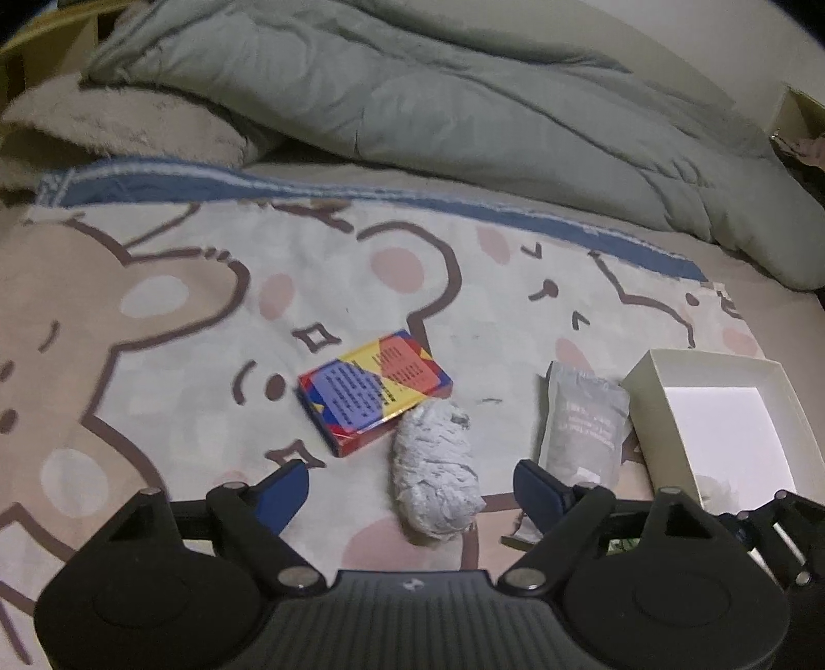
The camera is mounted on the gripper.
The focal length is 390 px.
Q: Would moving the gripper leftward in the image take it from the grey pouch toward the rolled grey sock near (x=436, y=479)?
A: Yes
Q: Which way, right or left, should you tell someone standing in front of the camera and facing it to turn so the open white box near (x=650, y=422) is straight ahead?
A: Left
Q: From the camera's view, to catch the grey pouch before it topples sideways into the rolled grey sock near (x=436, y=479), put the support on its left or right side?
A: Left
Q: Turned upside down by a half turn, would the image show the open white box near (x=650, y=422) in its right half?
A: No
